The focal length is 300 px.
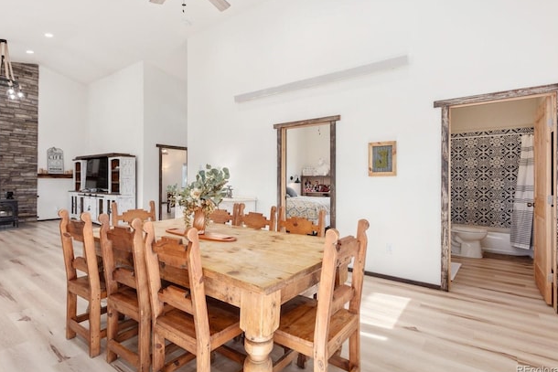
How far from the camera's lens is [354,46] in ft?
12.8

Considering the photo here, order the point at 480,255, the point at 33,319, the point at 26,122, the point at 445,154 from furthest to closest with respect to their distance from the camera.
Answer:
1. the point at 26,122
2. the point at 480,255
3. the point at 445,154
4. the point at 33,319

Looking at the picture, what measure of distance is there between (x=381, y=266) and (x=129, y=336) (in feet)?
9.22

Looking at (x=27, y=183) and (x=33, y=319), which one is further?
(x=27, y=183)

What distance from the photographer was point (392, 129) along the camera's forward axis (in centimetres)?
362

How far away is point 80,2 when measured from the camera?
5.18 metres

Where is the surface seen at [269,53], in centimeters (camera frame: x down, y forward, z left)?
(-208, 475, 15)

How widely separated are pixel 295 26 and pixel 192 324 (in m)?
4.24

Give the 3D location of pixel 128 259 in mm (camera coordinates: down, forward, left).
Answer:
(486, 2040, 998)

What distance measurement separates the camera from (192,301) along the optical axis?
1.45 meters

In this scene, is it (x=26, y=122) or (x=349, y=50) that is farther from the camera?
(x=26, y=122)

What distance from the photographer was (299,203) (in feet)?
19.1

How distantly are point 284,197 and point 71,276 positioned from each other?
2932 mm

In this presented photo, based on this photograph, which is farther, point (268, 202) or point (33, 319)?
point (268, 202)

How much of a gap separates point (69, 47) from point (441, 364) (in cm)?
886

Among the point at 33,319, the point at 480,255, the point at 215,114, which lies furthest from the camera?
the point at 215,114

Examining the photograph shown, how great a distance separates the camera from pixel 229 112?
5.31 metres

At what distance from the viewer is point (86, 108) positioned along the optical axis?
9.04m

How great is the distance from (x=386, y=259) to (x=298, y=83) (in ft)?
8.66

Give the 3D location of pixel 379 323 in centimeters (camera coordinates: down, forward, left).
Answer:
(117, 261, -86)

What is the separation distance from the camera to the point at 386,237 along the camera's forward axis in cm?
371

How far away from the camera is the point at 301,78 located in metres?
4.40

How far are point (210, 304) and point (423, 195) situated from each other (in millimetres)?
2650
